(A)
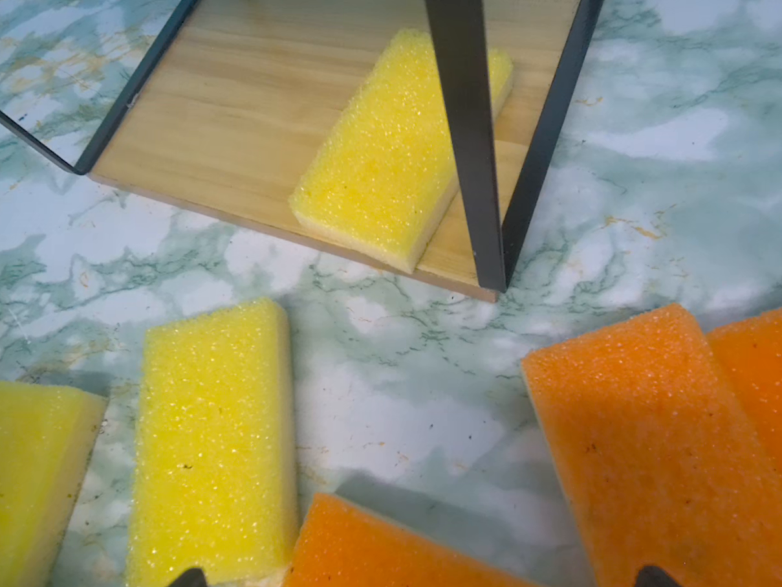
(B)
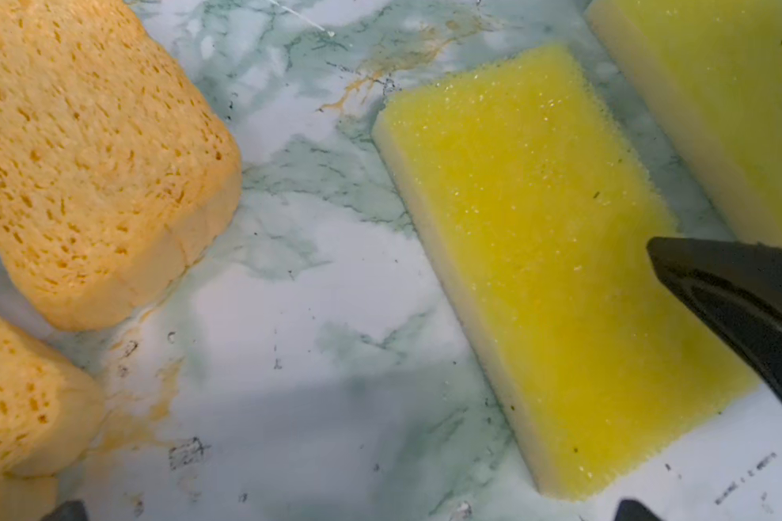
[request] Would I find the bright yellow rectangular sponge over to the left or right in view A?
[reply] left
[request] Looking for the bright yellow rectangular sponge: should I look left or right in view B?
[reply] right
